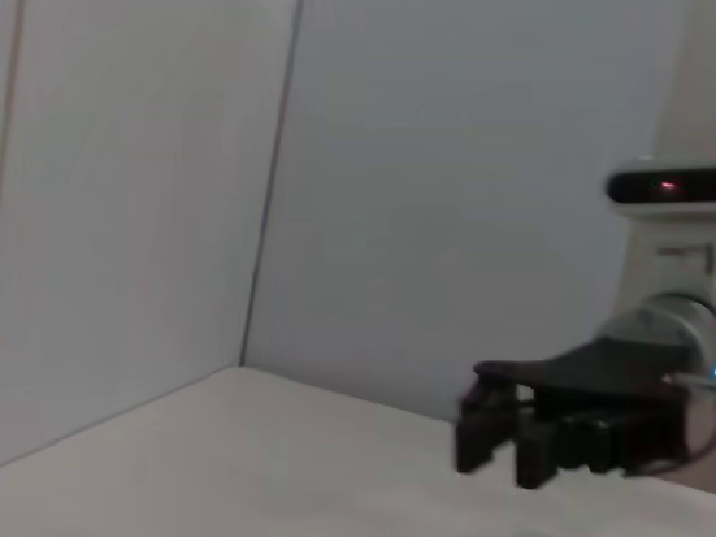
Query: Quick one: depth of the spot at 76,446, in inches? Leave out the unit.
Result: 23.9
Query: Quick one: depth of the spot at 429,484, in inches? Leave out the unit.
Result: 25.8
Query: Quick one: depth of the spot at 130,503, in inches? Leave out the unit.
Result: 21.3
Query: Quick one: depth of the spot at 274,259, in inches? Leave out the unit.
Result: 34.4
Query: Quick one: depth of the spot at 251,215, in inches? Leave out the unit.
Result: 32.9
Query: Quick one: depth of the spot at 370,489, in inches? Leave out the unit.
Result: 24.7
